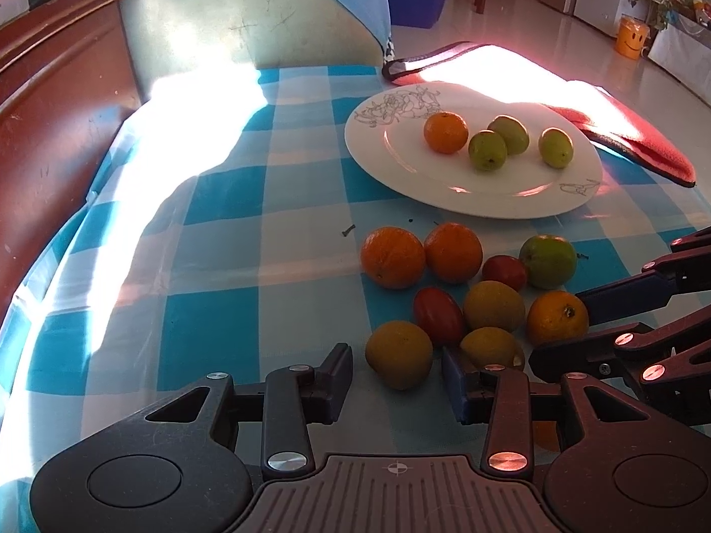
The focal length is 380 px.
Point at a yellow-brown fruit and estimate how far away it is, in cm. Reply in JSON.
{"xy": [399, 354], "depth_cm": 15.0}
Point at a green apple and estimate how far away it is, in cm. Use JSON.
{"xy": [548, 261], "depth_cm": 18.6}
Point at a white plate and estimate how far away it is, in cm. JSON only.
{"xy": [408, 160], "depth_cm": 26.3}
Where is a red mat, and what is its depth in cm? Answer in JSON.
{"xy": [635, 135], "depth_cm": 29.4}
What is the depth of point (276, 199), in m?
0.239
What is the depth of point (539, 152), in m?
0.282
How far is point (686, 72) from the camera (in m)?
1.559
